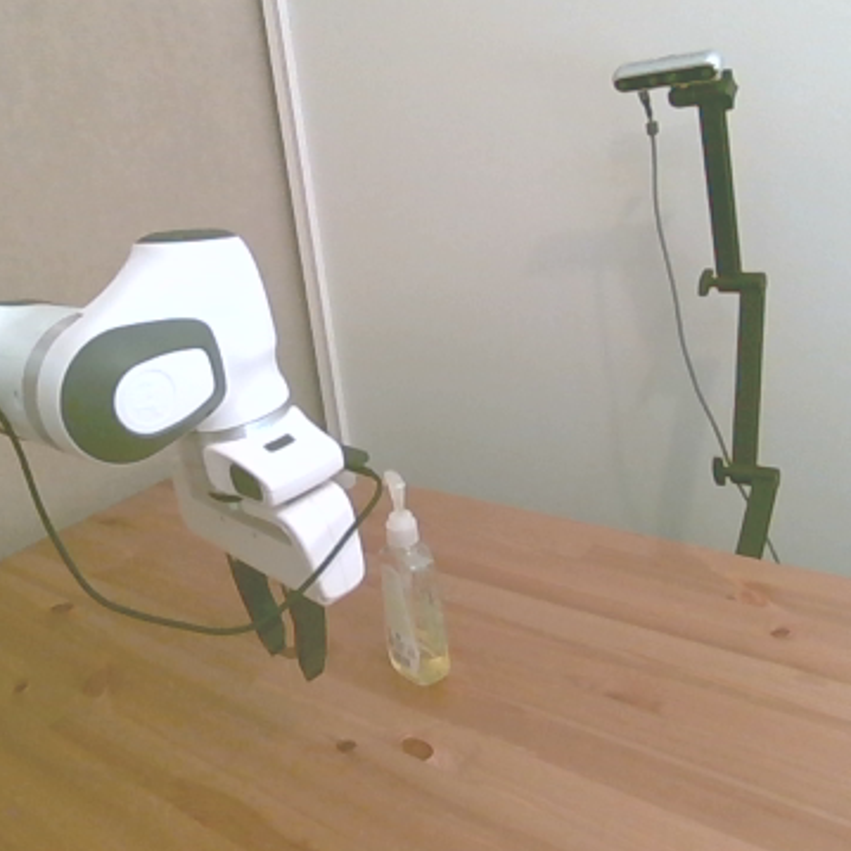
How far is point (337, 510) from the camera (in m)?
0.622
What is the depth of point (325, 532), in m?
0.615
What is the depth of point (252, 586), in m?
0.735
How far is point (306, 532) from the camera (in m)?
0.607
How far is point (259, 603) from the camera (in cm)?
74.1
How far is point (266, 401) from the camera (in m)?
0.638
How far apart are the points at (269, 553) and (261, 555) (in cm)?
1.3
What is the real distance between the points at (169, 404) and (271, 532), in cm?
13.7
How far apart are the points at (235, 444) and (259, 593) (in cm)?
17.0
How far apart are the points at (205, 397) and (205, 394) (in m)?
0.002
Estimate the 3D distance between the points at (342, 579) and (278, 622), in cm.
15.8
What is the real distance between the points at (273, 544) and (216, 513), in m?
0.077
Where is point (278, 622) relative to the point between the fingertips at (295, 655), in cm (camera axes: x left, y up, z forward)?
1.5, 2.0, 2.0
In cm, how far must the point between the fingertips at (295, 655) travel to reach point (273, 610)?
3.9
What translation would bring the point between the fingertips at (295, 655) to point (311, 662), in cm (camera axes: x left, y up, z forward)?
-1.6, 0.7, -3.8
